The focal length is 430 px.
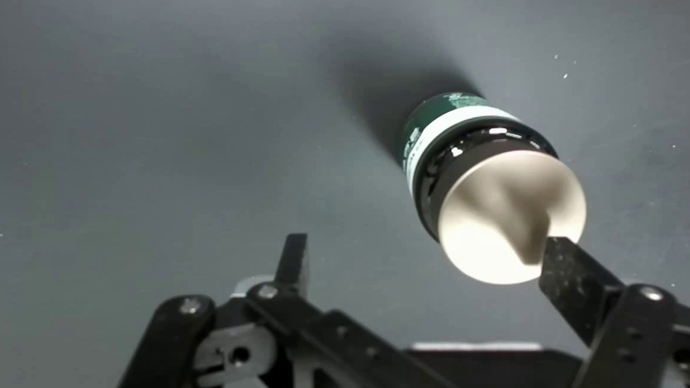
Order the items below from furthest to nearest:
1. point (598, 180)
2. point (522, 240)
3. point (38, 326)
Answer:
point (38, 326) > point (598, 180) > point (522, 240)

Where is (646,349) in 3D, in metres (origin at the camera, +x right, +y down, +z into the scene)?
(0.060, 0.031, 0.086)

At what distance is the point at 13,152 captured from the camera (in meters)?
0.280

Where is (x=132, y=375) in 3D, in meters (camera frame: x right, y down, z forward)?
(-0.041, 0.035, 0.084)

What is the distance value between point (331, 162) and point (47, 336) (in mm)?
263

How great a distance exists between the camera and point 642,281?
31.1cm

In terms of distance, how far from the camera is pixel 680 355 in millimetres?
113

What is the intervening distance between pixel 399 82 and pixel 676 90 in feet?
0.543

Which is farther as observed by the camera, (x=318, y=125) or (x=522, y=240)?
(x=318, y=125)

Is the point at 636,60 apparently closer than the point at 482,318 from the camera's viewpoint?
Yes

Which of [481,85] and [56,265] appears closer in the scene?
[481,85]

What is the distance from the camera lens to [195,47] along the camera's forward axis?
0.255 metres

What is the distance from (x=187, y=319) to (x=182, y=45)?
20.2 cm

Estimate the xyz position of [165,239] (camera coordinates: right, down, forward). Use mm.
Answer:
(-125, 31, 303)

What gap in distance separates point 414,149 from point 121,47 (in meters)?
0.180

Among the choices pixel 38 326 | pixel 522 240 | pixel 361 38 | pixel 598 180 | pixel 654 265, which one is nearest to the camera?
pixel 522 240

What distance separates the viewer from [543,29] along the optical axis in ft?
0.818

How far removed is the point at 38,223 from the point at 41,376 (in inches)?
5.59

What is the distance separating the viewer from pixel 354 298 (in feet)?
1.049

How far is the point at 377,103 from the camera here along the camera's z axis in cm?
26.6

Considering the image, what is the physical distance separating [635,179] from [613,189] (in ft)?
0.047

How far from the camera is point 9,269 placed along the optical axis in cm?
31.3

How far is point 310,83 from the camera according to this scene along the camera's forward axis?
0.262 metres
